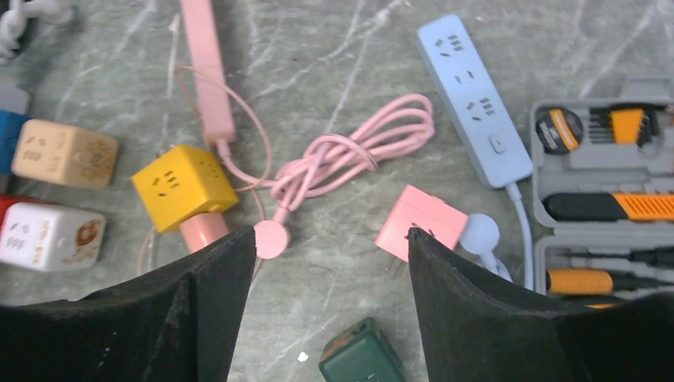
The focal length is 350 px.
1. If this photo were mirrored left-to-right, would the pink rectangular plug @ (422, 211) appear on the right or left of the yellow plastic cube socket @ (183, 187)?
left
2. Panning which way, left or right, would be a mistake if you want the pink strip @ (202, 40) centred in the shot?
right
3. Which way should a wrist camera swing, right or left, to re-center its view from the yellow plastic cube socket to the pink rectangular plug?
right
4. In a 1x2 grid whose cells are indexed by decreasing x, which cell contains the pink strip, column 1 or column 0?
column 1
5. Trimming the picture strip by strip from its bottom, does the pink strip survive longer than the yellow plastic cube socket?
yes
